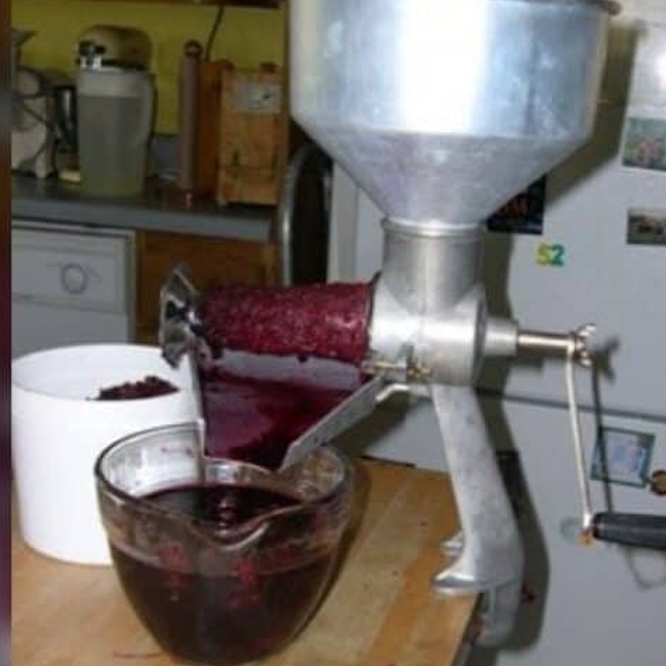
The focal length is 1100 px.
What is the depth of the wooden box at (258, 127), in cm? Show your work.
Opposite edges: (261, 65), (257, 205)
Actual span: about 26.8 cm
Span in the image = sqrt((261 - 257)^2 + (205 - 65)^2) = 140 px
Distance = focal length * actual span / span in the image = 1100 * 26.8 / 140 = 210.6 cm
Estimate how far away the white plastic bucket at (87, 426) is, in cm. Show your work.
Opposite edges: (104, 343), (104, 565)
Actual span: about 17.7 cm
Span in the image = 565 - 343 = 222 px
Distance = focal length * actual span / span in the image = 1100 * 17.7 / 222 = 87.7 cm
